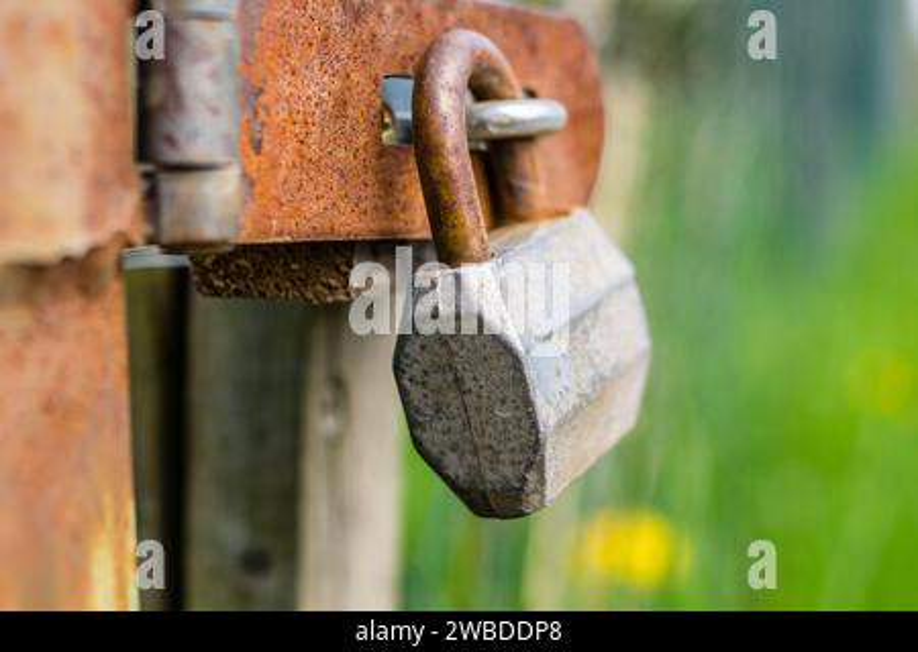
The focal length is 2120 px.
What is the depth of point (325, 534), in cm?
50.1
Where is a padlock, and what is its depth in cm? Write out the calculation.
Pixel: (508, 353)
Endpoints: (460, 31), (545, 504)
Apparent span = sqrt((545 - 460)^2 + (504 - 31)^2) = 481 px
Actual span ≈ 7.9 cm
Distance from the camera = focal length * actual span / apparent span = 2120 * 7.9 / 481 = 34.8 cm
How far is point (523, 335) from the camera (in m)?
0.334
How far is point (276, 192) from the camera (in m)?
0.329
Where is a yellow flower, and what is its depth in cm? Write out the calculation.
Pixel: (629, 549)
Endpoints: (574, 547), (686, 551)
Apparent span = sqrt((686 - 574)^2 + (551 - 547)^2) = 112 px
Actual span ≈ 4.1 cm
Distance from the camera = focal length * actual span / apparent span = 2120 * 4.1 / 112 = 77.6 cm
